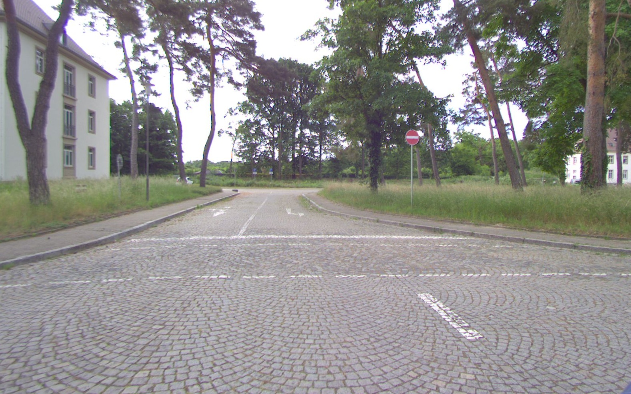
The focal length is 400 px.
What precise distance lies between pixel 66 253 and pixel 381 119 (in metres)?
15.7

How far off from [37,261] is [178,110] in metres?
35.8

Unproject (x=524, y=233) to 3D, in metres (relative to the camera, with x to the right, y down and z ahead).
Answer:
(5.78, 0.96, 10.85)

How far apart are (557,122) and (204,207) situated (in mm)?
18160

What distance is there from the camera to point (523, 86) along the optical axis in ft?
74.0

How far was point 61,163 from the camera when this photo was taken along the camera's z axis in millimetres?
35242

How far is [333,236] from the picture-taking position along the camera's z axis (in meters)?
10.3

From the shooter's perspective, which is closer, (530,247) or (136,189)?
(530,247)

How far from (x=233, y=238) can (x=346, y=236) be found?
289cm

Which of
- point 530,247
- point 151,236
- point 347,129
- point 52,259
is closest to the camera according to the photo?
point 52,259

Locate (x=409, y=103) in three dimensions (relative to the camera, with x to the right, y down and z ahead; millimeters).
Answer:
(4881, -4687, 20322)

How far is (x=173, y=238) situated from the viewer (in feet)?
33.4

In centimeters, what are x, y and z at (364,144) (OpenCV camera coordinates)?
(267, -273, 2118)

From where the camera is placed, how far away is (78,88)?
3782cm

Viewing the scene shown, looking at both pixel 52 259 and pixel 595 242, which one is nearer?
pixel 52 259

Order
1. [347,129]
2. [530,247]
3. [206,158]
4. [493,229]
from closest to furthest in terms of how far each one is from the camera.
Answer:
[530,247]
[493,229]
[347,129]
[206,158]

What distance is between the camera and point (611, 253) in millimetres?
8713

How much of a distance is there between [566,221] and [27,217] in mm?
14943

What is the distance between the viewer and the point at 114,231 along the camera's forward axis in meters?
10.7

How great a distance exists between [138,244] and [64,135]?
32.8 metres

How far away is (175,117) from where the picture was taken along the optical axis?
40781mm

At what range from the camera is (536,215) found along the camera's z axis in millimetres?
11936

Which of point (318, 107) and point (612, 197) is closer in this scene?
point (612, 197)
